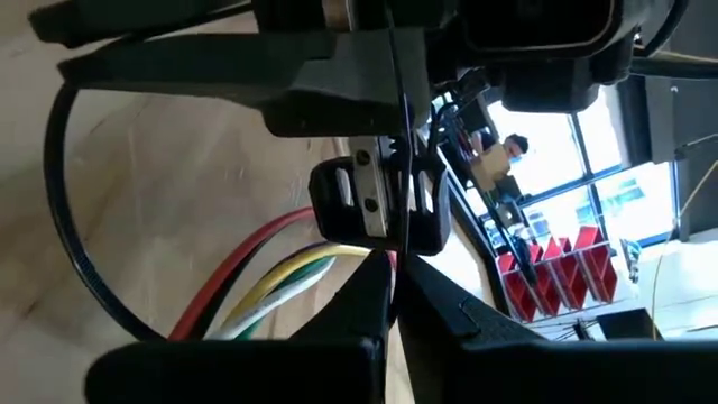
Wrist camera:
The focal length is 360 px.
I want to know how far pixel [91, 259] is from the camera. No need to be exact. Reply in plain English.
11 cm, roughly.
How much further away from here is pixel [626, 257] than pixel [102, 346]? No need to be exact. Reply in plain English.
It's 306 cm farther away.
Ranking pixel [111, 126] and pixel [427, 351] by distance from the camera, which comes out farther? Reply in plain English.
Pixel [111, 126] is deeper.
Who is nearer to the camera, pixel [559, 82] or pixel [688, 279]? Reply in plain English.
That would be pixel [559, 82].
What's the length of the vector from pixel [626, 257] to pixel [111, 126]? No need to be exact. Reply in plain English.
The distance is about 392 cm.
